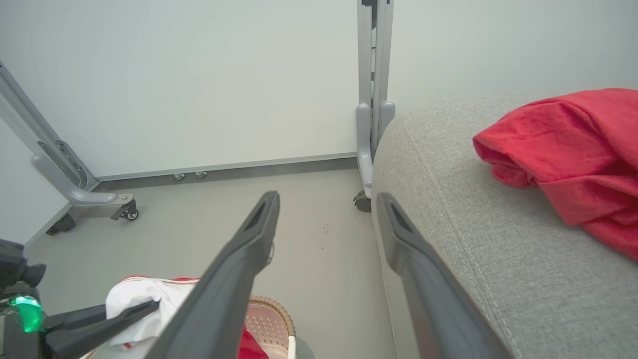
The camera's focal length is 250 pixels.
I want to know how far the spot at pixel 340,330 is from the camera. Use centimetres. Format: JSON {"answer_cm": 46.4}
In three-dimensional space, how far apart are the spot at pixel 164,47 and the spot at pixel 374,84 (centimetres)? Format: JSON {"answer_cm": 54.6}
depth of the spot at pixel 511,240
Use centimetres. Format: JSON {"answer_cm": 19.3}
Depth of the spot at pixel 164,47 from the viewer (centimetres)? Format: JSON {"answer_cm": 59.7}
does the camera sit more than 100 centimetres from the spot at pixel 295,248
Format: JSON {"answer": false}
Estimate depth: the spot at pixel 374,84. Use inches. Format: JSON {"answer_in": 26.0}
